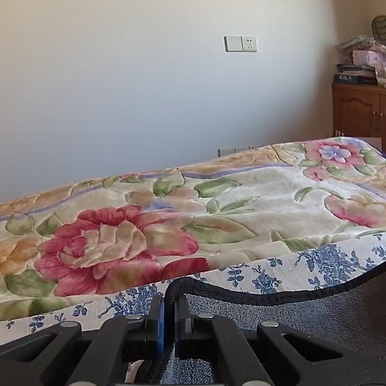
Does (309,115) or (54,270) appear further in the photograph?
(309,115)

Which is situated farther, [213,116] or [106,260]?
[213,116]

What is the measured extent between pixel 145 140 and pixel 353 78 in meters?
1.224

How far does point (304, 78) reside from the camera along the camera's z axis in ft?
5.077

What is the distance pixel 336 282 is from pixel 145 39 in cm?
136.6

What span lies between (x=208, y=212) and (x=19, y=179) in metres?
1.225

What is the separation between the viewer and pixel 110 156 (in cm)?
143.9

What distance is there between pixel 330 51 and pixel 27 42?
1661mm

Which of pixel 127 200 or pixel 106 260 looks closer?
pixel 106 260

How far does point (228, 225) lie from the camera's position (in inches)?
19.39

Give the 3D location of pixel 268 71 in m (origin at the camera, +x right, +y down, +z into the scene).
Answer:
(0.414, -0.671, 1.490)

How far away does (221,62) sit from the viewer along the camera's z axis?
55.98 inches

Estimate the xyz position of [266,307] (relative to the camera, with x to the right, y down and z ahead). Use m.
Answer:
(0.051, 0.076, 0.186)

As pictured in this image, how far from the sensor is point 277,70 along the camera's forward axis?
4.910 ft

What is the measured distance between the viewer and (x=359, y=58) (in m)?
1.374

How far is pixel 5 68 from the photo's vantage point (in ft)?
3.752

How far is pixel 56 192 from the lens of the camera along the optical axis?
0.677 meters

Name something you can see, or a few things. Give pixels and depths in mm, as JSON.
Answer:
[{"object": "plush blanket", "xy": [109, 245], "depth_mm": 463}, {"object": "grey towel", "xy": [366, 316], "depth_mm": 179}, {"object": "pale wall", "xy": [90, 79], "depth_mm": 1292}]
